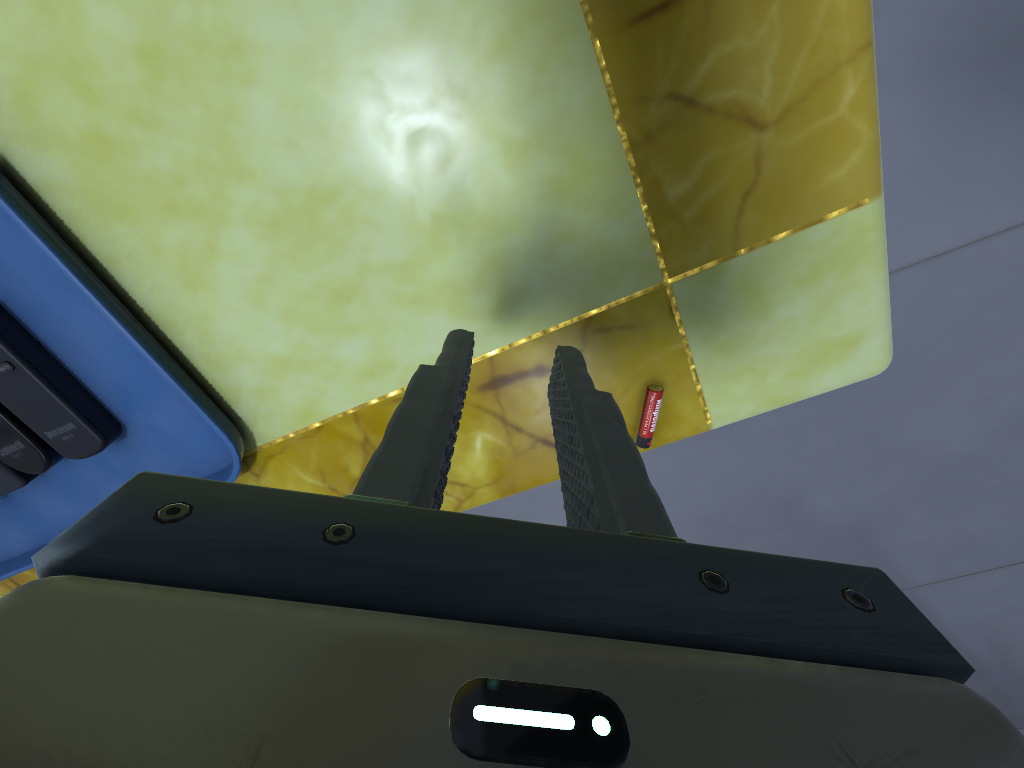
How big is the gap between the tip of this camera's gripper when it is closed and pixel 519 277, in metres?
0.072

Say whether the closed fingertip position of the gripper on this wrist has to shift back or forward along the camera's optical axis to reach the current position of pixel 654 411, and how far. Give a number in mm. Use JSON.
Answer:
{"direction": "forward", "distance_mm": 82}

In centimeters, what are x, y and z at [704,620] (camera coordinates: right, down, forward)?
(2.7, 3.4, 6.6)

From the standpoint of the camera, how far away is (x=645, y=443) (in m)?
0.302

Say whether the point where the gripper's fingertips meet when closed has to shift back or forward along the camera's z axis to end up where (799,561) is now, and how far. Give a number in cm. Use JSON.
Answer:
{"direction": "back", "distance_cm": 12.7}

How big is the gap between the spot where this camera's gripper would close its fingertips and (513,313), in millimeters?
70

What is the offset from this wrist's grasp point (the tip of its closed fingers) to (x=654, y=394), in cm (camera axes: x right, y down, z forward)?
(8.7, 1.6, 7.6)

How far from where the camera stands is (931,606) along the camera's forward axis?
3.580 feet

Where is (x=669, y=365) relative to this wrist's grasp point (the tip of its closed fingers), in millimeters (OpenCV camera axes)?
(97, -2, 77)

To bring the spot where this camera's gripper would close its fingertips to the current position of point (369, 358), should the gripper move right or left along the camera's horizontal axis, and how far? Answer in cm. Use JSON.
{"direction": "left", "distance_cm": 8.8}

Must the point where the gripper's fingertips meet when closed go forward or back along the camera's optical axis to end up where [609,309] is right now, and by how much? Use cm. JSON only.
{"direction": "forward", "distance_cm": 6.0}

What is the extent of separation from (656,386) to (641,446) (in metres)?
0.043

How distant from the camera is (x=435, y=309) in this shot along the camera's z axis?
27.0 cm

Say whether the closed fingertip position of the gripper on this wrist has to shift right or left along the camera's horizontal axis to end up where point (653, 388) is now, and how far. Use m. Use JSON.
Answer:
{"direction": "right", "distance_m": 0.087}

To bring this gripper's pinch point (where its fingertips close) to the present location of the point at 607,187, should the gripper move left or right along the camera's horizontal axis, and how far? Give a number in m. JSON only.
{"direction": "right", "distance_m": 0.048}

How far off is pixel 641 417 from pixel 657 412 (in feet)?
0.035

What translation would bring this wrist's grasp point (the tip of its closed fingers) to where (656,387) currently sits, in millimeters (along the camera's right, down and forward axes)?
(89, 12, 79)

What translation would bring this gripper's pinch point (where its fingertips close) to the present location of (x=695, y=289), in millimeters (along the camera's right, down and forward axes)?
(103, -44, 53)

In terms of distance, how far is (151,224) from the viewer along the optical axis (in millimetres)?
249
